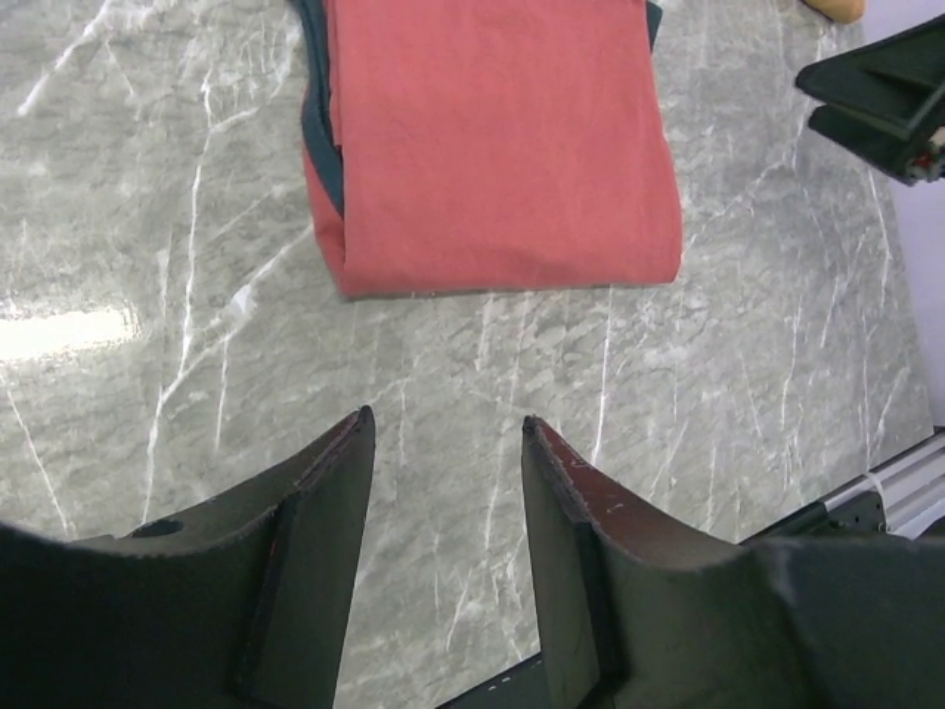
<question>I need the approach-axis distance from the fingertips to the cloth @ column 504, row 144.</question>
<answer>25.8 centimetres</answer>
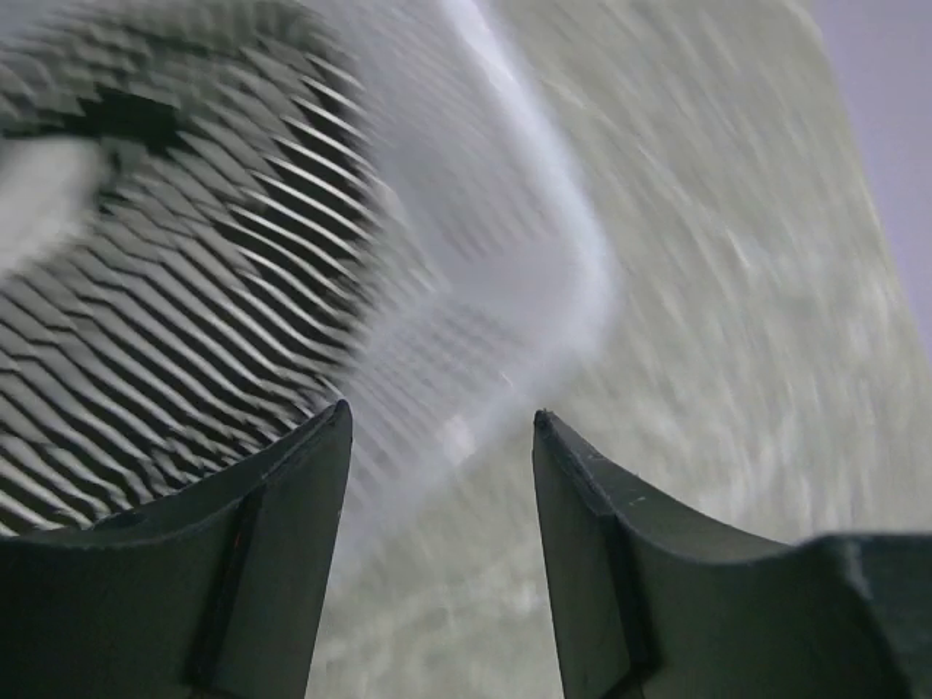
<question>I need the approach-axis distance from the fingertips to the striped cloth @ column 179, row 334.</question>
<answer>10.3 centimetres</answer>
